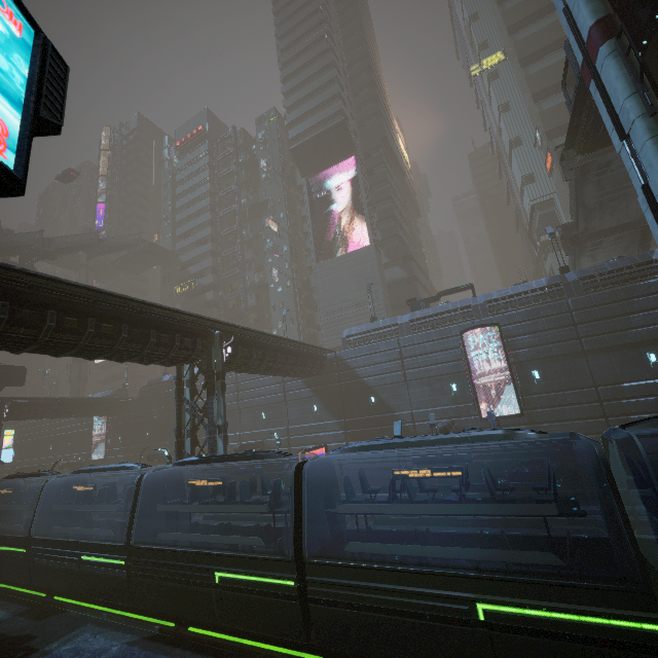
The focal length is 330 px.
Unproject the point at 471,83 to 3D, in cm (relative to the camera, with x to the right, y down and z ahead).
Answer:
(3068, -5282, 7088)

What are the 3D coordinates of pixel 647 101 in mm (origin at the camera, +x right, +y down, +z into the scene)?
(10654, -7625, 11016)

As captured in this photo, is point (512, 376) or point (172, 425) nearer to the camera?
point (512, 376)

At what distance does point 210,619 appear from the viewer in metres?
11.2

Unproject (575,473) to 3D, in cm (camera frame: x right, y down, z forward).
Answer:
(1400, 821, 1870)

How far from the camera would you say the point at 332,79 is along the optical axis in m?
47.6

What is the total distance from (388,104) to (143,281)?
61.1 metres

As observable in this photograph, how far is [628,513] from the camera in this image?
51.6 feet

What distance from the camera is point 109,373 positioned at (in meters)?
66.9

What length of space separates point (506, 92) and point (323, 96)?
85.5ft

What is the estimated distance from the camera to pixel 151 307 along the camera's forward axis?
15.4m

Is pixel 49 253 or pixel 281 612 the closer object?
pixel 281 612

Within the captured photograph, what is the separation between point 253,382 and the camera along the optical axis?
3409cm

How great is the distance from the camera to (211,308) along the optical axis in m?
53.2

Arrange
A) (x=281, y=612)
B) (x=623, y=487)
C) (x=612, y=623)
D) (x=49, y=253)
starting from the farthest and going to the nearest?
(x=49, y=253) → (x=623, y=487) → (x=281, y=612) → (x=612, y=623)

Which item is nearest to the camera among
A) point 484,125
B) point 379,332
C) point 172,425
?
point 379,332

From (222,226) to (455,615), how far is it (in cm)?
6014

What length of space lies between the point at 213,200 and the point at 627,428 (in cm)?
6366

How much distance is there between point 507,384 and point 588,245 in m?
14.3

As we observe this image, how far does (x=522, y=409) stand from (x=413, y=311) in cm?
1194

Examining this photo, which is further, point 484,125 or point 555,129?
point 484,125

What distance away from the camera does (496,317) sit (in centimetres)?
2438

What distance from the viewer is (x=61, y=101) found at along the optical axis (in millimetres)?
2730
